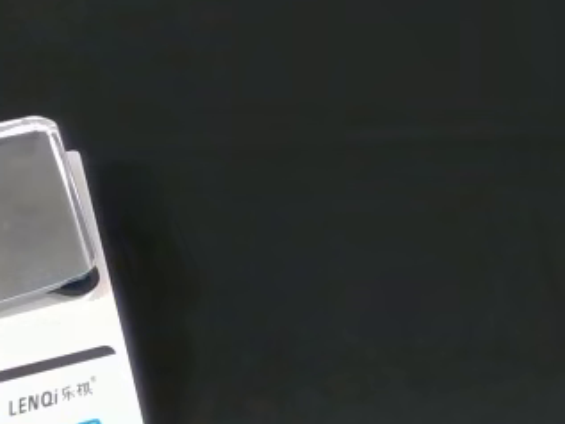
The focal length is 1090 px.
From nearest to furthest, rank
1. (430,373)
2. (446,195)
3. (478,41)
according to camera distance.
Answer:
(430,373)
(446,195)
(478,41)

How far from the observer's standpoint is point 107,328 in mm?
607

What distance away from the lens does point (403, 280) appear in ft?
2.295

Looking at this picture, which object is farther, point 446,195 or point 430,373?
point 446,195

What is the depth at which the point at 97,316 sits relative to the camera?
1.997 feet

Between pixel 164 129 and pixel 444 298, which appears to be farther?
pixel 164 129

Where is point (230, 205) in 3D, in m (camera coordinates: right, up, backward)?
(-0.036, 0.004, -0.762)

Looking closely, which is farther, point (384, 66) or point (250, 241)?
point (384, 66)

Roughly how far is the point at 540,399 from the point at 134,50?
1.533 ft

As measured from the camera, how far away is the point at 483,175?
30.50 inches

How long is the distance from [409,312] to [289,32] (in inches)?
13.33

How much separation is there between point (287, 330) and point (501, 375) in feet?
0.435

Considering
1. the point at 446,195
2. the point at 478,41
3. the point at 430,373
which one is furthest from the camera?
the point at 478,41

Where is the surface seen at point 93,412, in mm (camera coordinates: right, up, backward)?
(-100, -107, -592)

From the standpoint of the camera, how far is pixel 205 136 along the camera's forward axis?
32.43 inches

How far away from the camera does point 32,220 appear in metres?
0.649

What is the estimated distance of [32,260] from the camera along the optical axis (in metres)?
0.624

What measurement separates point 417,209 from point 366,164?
0.199 feet

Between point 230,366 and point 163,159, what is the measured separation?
0.207m

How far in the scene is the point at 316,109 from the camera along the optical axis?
84.3cm

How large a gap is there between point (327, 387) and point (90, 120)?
32.0 cm

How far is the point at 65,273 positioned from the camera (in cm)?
61.7

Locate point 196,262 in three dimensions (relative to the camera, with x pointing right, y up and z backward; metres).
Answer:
(-0.056, -0.033, -0.721)
